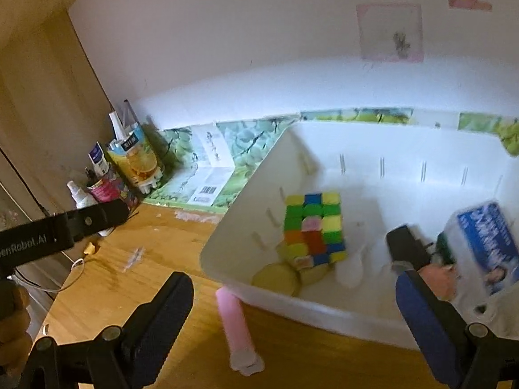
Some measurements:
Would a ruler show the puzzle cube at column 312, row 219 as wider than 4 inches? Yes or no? no
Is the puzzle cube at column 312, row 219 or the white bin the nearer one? the puzzle cube
